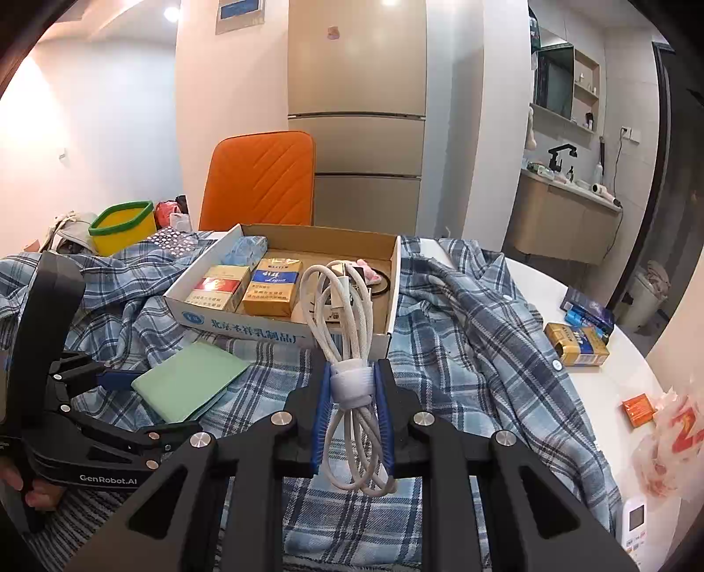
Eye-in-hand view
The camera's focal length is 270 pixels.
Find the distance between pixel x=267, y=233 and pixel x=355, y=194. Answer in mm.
722 mm.
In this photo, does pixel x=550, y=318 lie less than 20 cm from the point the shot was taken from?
Nope.
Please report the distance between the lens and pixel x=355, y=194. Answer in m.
1.014 m.
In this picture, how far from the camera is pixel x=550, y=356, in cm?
21.1 cm.
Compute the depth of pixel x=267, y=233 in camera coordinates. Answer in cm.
37.6 cm.
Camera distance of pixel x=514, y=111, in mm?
785 mm.
